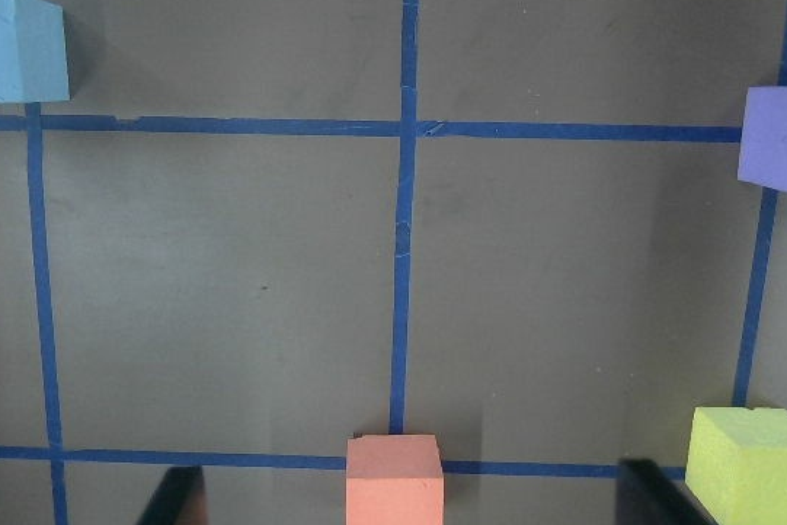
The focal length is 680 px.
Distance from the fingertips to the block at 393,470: two hundred seventy-seven millimetres.
